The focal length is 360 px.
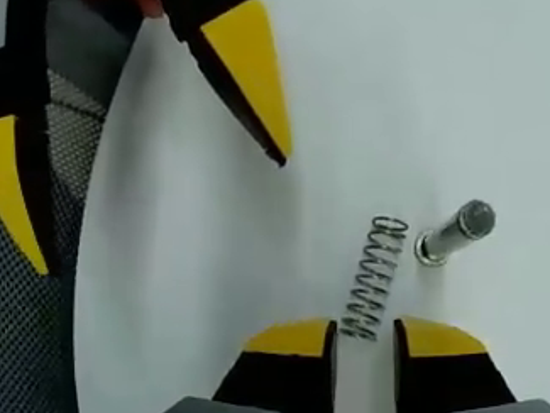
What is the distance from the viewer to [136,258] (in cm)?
17.0

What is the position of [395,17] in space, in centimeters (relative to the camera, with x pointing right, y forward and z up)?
(6.9, 18.6, 11.4)

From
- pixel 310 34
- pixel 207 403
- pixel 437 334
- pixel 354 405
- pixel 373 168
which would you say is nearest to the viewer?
pixel 207 403

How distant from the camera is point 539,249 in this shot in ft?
0.44

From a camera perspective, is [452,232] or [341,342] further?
[341,342]

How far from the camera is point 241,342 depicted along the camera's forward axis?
151mm

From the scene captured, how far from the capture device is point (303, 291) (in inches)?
5.98

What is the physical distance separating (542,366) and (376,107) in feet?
0.51

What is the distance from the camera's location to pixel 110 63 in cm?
21.0

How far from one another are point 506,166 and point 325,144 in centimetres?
9.2

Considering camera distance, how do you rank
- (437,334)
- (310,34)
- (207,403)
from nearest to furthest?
(207,403) → (437,334) → (310,34)

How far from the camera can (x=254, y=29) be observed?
9.2 cm

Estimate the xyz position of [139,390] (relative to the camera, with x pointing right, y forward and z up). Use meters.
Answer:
(-0.070, 0.151, -0.090)

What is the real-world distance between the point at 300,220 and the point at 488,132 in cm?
10.5

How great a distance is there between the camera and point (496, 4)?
0.18 metres

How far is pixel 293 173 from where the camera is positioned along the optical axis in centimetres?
16.8

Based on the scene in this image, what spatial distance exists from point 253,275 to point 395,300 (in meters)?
0.06

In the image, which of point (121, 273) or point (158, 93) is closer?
point (121, 273)

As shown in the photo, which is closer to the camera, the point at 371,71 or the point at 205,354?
the point at 205,354

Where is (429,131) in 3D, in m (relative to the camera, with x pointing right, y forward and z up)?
(0.075, 0.162, 0.037)

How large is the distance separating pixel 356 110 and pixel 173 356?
0.15 meters

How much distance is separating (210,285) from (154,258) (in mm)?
32

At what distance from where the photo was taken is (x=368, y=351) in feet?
0.46
